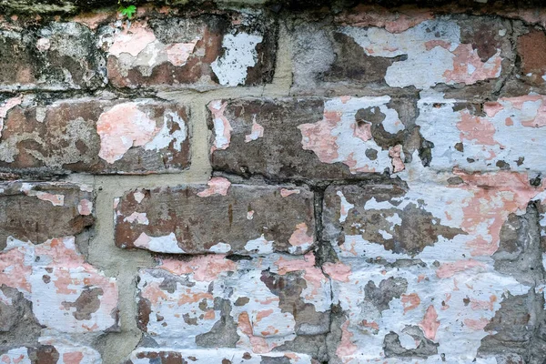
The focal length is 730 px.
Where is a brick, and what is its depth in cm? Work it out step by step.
Position in the image: (399, 52)
Edge pixels: (294, 54), (510, 46)
Span in the image = sqrt((510 - 294)**2 + (54 - 46)**2) = 216 px
Physical span ~ 23.5 cm
Distance from the camera = focal length * physical span / span in the image = 730 * 23.5 / 216 = 79.4 cm
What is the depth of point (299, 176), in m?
0.804
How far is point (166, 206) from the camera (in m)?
0.808
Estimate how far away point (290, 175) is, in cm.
80.4
